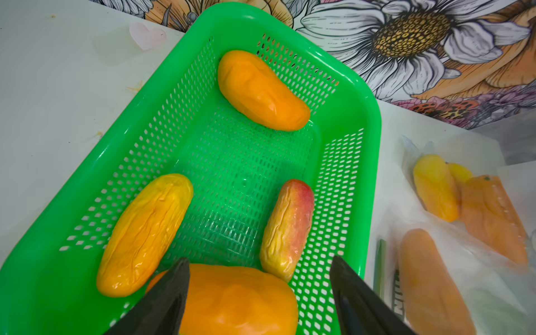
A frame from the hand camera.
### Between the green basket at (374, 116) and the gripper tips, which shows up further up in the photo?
the green basket at (374, 116)

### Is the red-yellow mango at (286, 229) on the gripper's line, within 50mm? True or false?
false

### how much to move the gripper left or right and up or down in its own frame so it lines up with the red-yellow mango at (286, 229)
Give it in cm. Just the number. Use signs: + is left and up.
[-3.0, -8.3]

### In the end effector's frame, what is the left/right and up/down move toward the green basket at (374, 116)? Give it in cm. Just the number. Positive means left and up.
[-15.8, 2.2]

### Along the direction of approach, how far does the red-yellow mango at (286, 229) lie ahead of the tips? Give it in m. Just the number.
0.106

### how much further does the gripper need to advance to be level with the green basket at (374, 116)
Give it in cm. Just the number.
20.1

